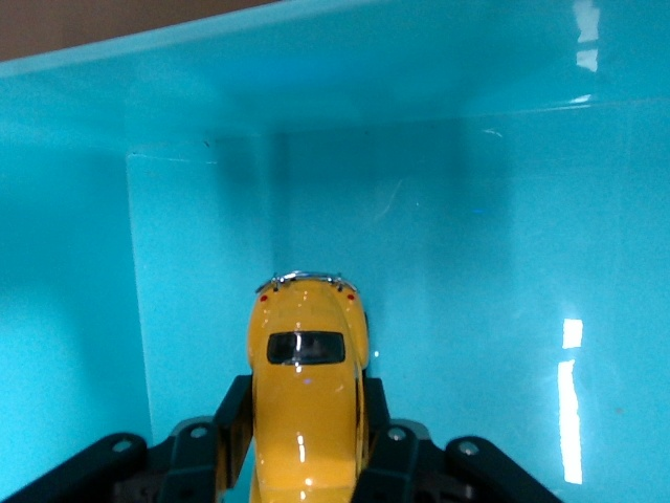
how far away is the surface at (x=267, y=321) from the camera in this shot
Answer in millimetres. 150
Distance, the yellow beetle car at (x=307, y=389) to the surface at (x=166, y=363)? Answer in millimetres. 148
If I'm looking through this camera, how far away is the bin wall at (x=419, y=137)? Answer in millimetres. 180
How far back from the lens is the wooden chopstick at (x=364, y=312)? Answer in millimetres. not in view
